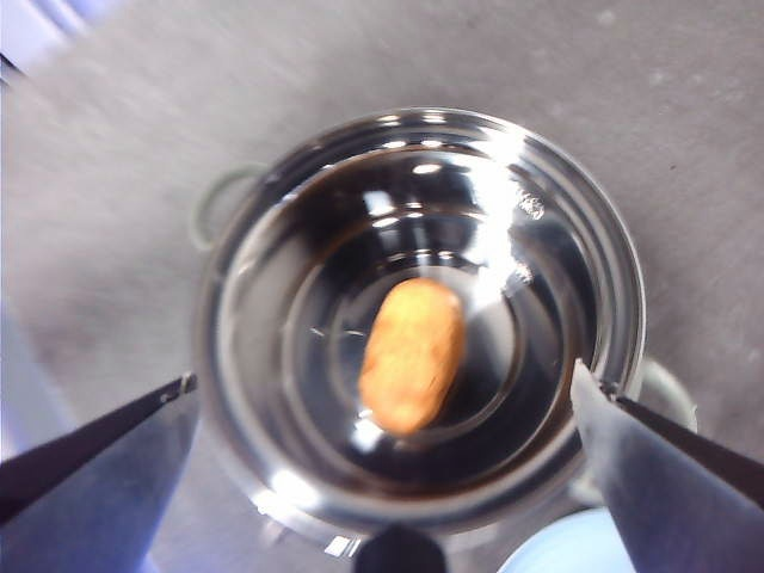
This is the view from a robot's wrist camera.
<question>In this image, is the orange-brown potato at column 414, row 353 less than 20 cm from the tips of the fingers?
(A) No (B) Yes</question>
<answer>B</answer>
